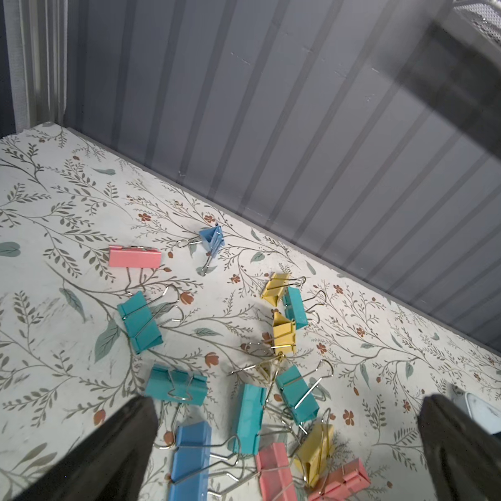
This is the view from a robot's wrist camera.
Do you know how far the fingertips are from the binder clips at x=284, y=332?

about 22.2 centimetres

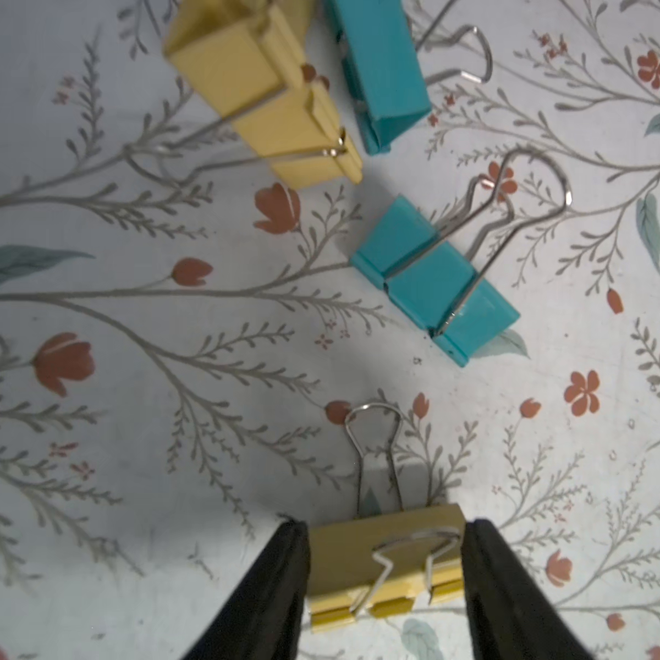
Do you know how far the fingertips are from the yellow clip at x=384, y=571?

about 1.2 centimetres

